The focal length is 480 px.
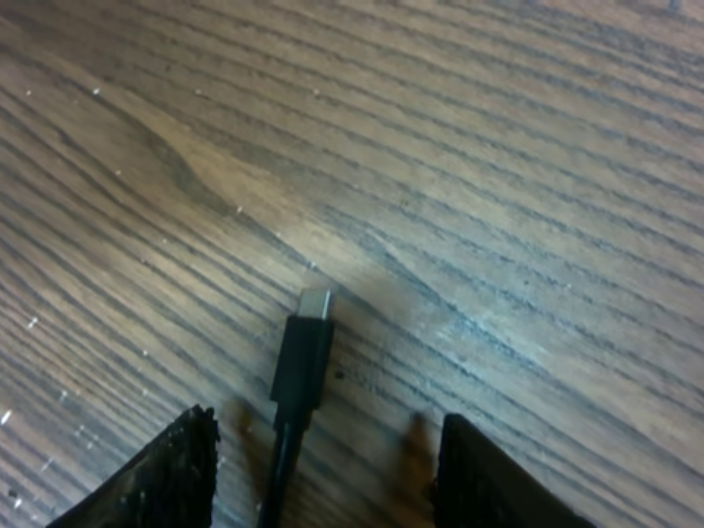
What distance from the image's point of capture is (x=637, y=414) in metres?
0.112

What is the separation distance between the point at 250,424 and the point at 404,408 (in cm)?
3.6

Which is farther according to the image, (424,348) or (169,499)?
(424,348)

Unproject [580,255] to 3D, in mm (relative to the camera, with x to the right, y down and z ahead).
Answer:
(57, -2, 120)

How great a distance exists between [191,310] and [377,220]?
52mm

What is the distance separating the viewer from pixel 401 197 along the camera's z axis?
12.3 centimetres

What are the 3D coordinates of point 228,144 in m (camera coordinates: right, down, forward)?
(-0.033, -0.032, 0.126)

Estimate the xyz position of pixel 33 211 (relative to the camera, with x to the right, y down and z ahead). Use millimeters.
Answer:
(-85, -14, 122)

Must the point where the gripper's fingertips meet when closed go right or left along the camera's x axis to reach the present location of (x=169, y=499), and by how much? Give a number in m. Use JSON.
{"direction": "left", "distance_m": 0.022}

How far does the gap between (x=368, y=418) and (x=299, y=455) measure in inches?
0.71

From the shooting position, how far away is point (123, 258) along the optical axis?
0.392 ft

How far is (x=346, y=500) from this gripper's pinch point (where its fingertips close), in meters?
0.023

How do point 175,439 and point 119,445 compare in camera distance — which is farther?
point 119,445

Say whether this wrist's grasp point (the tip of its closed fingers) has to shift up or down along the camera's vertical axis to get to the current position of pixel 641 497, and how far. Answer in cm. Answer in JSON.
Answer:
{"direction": "down", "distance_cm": 1.8}

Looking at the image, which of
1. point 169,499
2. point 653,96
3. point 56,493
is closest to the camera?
point 169,499

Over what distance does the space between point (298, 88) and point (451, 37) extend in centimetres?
4.5

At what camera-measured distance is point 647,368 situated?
0.114 meters

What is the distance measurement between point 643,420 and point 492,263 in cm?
4.9

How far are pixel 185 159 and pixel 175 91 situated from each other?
0.021 m

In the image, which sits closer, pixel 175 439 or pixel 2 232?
pixel 175 439

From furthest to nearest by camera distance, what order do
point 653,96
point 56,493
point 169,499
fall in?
1. point 653,96
2. point 56,493
3. point 169,499

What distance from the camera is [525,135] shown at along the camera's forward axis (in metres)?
0.127

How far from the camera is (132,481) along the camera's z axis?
63mm

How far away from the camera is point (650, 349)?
0.378ft

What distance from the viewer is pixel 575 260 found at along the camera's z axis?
0.393 feet

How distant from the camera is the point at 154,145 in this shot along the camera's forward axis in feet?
0.415

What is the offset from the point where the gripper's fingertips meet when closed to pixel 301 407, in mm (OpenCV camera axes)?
(-8, -1, 15)
